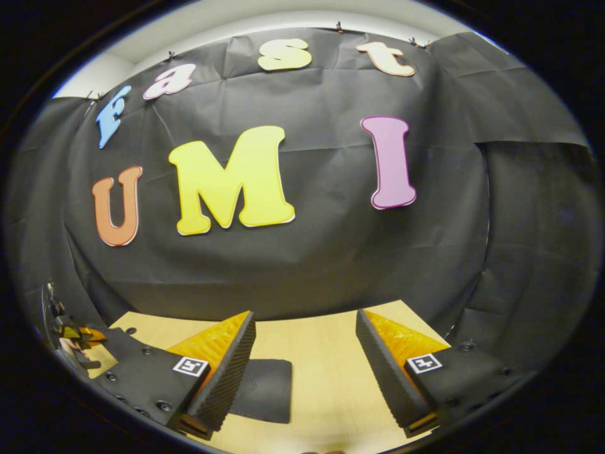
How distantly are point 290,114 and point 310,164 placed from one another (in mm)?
200

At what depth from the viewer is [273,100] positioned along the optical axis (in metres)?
0.54

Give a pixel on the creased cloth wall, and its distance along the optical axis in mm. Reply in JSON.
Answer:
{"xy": [309, 271], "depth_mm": 629}

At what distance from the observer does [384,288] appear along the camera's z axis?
2.124ft

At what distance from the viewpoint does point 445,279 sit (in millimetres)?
646

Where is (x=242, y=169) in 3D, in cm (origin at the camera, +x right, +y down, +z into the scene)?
(-17.8, -19.4, 56.5)

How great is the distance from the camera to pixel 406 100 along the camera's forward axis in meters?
0.51

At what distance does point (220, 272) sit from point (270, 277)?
167mm

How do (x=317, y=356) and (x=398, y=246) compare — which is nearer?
(x=317, y=356)

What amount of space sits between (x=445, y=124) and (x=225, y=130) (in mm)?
765

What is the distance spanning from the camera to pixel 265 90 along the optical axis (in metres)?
0.53

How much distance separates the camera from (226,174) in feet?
1.85

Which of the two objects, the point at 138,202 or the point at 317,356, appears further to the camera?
the point at 138,202

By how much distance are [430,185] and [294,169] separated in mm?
451

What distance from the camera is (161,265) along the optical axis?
0.60 meters

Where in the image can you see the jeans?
[265,388]

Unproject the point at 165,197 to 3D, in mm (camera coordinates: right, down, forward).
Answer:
(-458, -117, 568)

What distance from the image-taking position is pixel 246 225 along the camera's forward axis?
1.940 ft

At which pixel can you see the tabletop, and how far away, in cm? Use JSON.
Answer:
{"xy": [315, 359], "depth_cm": 45.1}
